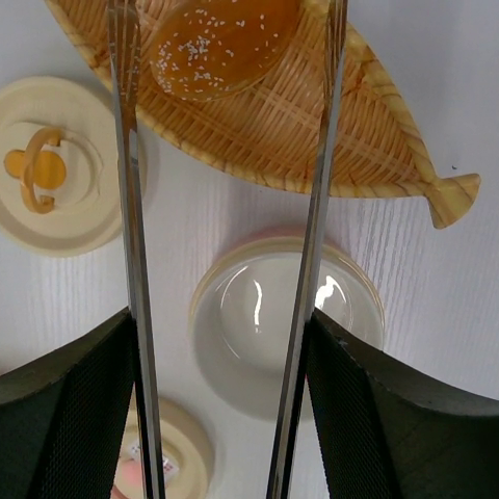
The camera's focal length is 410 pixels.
Q: Horizontal alignment with the boat-shaped dish at (369, 140) requires moving which way, left or right?
A: right
Q: Tell me if the tool tip is pointed at the empty white lunch box bowl at (261, 307) with no more than 0.05 metres of miss. (Y/N)
A: N
Q: Suppose you drive the end effector forward by 0.05 metres. Would you still come up short of the yellow motif at (43, 166)? (Y/N)
A: Y
Q: Give the lateral move that would center the gripper on the yellow motif at (43, 166).
A: 0.114 metres to the left
Q: How far away does the empty white lunch box bowl at (261, 307) sit from the point where this was shot?
A: approximately 0.277 metres
Q: how much further forward from the jaw tips to the boat-shaped dish at (369, 140)
A: approximately 0.118 metres
